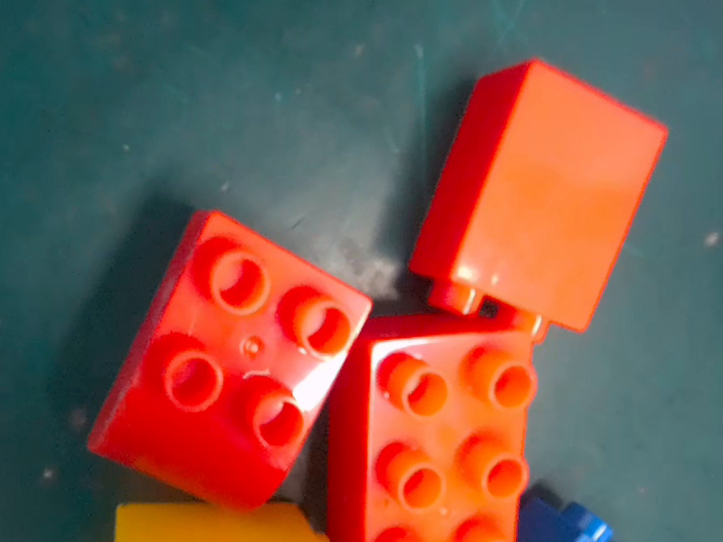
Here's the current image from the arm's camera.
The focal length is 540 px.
<question>Okay, the point at (145,425) versus the point at (420,515): which one's closer to the camera?</question>
<answer>The point at (145,425) is closer.</answer>
<question>Along the optical axis, what's the offset from the point at (203,462) to the point at (590,109)?</question>
<answer>23 mm farther.</answer>
<question>Distance from the point at (107,488) to the point at (228,367)?</question>
<answer>~41 mm</answer>
